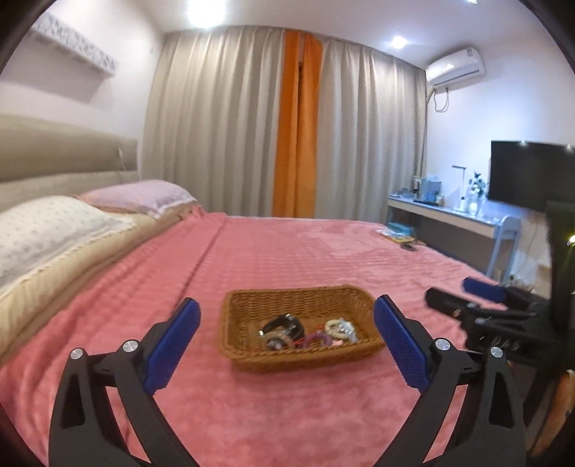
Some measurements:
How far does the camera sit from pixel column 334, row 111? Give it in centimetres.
195.3 cm
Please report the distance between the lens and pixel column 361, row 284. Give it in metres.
0.582 m
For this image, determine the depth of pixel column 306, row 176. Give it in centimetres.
209.3 cm
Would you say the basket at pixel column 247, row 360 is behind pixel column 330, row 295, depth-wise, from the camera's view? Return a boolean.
false
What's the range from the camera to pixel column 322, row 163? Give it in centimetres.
211.6 cm
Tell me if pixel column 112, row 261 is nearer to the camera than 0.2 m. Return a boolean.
false
